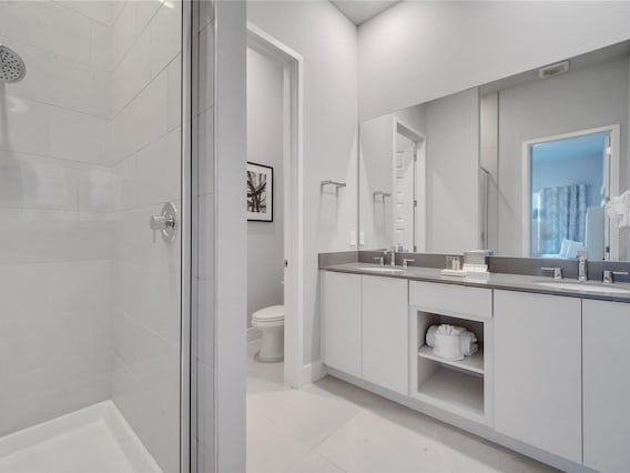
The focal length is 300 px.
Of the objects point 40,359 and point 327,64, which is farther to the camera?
point 327,64

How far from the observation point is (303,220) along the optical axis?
6.97 ft

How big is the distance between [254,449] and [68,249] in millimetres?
1381

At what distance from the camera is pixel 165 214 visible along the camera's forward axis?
1.02 m

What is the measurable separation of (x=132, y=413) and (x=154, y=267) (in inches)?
29.3

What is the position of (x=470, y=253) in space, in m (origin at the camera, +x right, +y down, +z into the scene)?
(0.99, 0.11, 1.94)

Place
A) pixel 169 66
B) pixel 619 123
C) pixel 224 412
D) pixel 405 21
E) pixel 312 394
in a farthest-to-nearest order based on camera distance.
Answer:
pixel 405 21 > pixel 312 394 > pixel 619 123 > pixel 169 66 > pixel 224 412

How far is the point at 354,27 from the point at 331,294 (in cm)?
231

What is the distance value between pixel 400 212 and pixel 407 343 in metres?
1.06

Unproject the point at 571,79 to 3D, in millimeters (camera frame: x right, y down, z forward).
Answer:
(1417, -869, 1711)

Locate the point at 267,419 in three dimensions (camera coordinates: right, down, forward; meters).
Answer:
(-0.28, 1.06, 1.71)

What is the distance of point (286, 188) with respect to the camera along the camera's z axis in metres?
2.12

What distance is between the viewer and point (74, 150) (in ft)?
4.83

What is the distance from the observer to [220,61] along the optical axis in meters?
0.84

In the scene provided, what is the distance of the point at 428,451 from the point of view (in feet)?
4.85

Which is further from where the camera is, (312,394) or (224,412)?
(312,394)

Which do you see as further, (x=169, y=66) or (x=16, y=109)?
(x=16, y=109)

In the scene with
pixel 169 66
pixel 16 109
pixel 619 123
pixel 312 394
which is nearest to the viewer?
pixel 169 66

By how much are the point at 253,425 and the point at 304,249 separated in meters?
1.12

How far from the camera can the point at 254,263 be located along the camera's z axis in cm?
298

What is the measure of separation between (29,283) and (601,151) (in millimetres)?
2936

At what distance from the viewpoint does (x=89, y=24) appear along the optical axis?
4.97ft

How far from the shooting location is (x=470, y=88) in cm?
206
